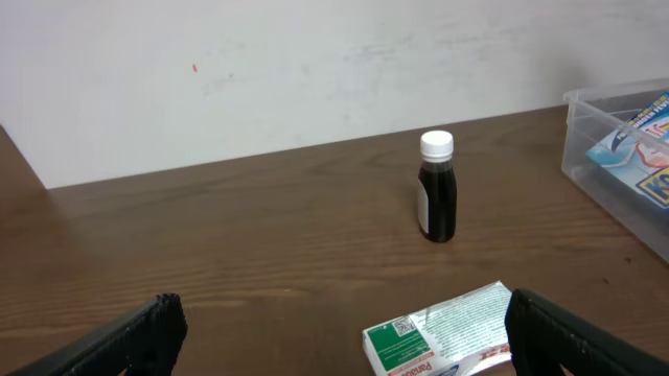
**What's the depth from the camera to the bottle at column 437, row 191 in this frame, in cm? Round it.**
The camera is 33 centimeters from the bottle at column 437, row 191.

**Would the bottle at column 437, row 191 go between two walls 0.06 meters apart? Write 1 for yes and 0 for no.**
1

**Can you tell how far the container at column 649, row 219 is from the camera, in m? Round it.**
The container at column 649, row 219 sits about 0.31 meters away.

